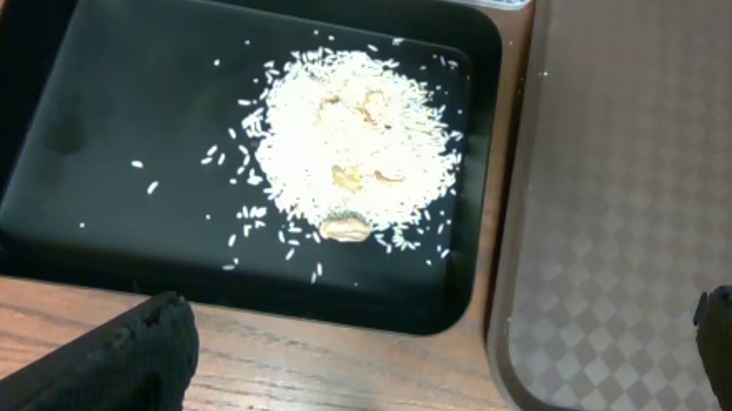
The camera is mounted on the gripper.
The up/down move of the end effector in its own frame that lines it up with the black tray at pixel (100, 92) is 48 mm down.
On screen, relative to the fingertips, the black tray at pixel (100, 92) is higher.
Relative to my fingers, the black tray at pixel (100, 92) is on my left.
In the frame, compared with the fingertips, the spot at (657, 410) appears lower.
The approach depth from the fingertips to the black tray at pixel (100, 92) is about 221 mm.
